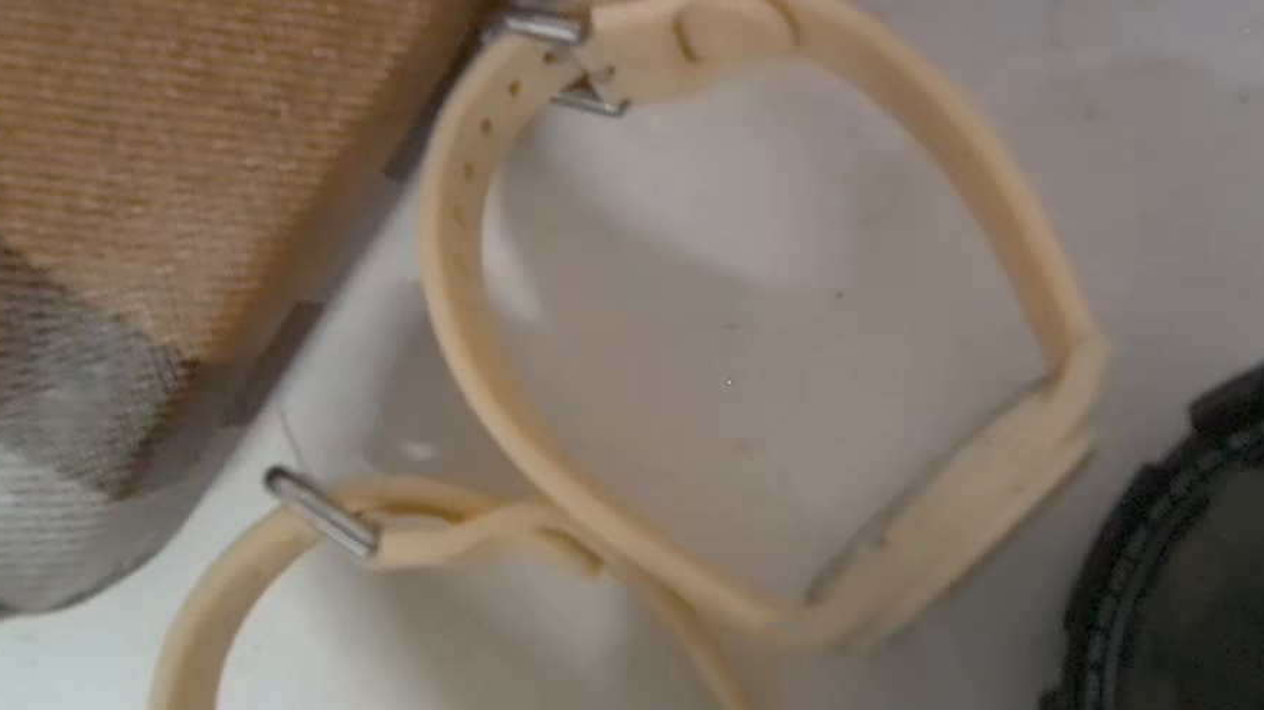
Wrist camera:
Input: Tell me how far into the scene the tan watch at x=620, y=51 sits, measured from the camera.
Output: 0.11 m
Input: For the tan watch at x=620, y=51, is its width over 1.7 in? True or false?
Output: true
